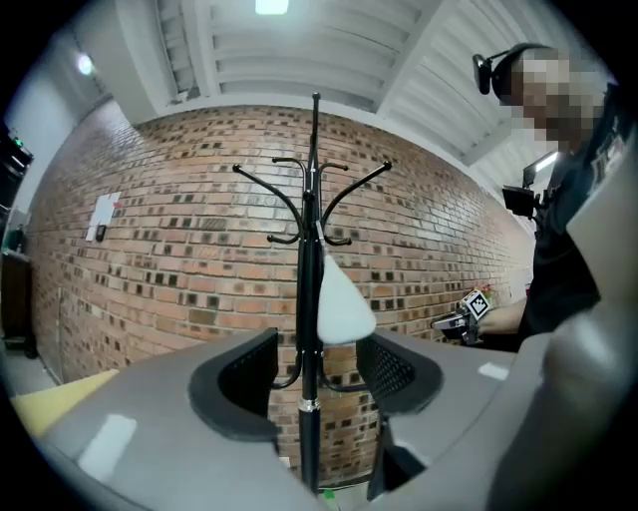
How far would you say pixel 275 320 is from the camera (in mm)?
503

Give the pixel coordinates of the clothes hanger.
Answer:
(344,299)

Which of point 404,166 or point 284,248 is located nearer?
point 284,248

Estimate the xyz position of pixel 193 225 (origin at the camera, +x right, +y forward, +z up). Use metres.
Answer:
(-0.506, 0.515, 0.124)

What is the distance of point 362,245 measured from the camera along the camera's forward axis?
64.5cm

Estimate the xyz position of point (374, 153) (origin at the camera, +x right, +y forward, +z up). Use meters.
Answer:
(0.374, 0.832, 0.660)

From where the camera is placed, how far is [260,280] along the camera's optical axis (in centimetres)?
52.7

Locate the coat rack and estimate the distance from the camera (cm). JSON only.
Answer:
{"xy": [308, 249], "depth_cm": 31.5}

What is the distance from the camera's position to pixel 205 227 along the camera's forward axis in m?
0.53

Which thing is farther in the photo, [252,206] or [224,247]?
[252,206]

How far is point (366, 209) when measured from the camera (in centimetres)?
69.8

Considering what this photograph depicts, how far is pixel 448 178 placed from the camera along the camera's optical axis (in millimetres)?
1004

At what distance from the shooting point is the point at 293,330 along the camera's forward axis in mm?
507

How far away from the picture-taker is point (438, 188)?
0.91m

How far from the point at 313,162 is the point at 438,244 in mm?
853

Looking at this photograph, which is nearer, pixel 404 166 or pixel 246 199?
pixel 246 199

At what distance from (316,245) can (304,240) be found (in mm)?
28

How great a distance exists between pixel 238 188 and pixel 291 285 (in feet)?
1.59

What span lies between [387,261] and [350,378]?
525 mm
